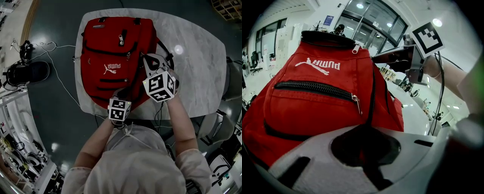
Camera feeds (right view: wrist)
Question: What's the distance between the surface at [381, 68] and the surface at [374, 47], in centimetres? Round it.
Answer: The distance is about 134 centimetres.

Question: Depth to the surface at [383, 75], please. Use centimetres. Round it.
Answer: Around 226 centimetres.

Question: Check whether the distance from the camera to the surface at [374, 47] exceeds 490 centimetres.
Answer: no

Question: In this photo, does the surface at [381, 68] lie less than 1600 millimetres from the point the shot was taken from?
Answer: no

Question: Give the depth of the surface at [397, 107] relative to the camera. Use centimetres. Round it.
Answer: The depth is 24 centimetres.

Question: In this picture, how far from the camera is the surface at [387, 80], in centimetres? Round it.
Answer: 239 centimetres or so.

